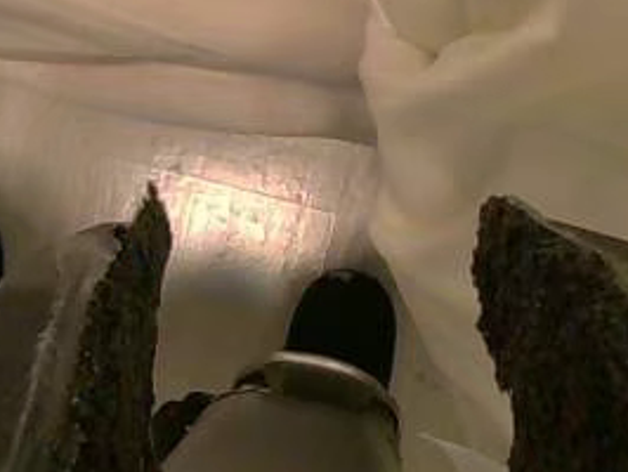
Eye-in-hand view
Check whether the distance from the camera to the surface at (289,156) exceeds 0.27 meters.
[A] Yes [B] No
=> [A] Yes
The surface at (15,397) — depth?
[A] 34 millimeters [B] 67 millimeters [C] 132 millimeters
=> [B] 67 millimeters
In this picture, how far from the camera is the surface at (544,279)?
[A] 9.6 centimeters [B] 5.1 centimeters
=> [A] 9.6 centimeters
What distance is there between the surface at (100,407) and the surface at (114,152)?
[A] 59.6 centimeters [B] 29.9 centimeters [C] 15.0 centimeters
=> [A] 59.6 centimeters
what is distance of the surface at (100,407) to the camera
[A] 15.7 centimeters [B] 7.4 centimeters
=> [B] 7.4 centimeters
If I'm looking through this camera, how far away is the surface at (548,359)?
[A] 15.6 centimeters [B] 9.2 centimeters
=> [B] 9.2 centimeters
